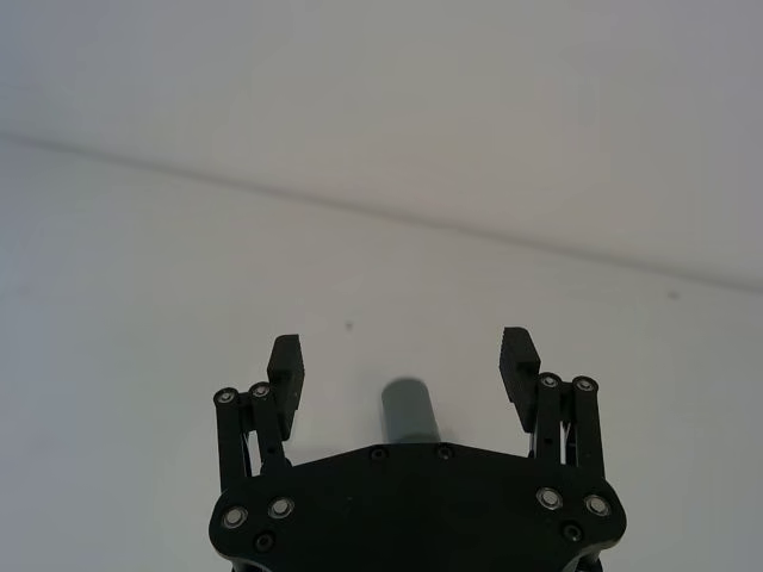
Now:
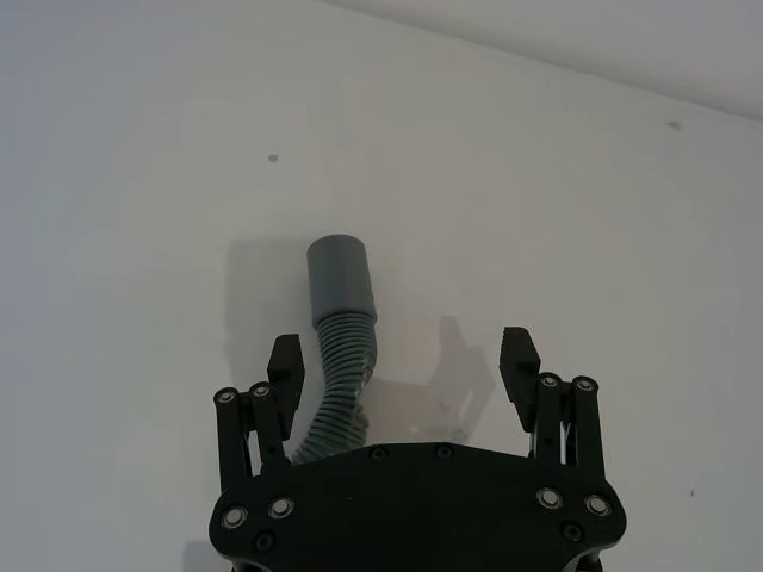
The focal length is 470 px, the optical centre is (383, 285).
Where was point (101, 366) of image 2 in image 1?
[207, 493]
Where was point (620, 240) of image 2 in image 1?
[635, 389]
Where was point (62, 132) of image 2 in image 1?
[184, 316]
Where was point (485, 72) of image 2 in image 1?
[504, 265]
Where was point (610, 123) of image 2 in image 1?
[611, 299]
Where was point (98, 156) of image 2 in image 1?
[209, 333]
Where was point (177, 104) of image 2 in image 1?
[268, 295]
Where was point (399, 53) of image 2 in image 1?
[436, 254]
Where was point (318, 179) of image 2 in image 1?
[378, 347]
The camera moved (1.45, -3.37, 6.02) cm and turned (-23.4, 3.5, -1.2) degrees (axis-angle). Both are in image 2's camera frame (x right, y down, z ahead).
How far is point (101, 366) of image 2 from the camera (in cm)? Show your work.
Same point in image 1: (207, 493)
Lens distortion: small
Corrected for the turn = (207, 493) rotated by (23.4, -3.5, 1.2) degrees = (188, 287)
Shift in x = 188 - 101 = 87 px
Pixels from centre = 188 - 383 = -195 px
Depth = (focal length · move right - pixels from centre · move ahead) / shift = (470 · 1.45 - (-195) · 6.02) / 87 = (681.5 - (-1173.9)) / 87 = 1855.4 / 87 = 21.3 cm
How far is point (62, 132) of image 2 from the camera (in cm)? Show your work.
Same point in image 1: (184, 316)
Lens distortion: small
Corrected for the turn = (184, 316) rotated by (23.4, -3.5, 1.2) degrees = (137, 110)
Shift in x = 137 - 62 = 75 px
Pixels from centre = 137 - 383 = -246 px
Depth = (focal length · move right - pixels from centre · move ahead) / shift = (470 · 1.45 - (-246) · 6.02) / 75 = (681.5 - (-1480.92)) / 75 = 2162.42 / 75 = 28.8 cm
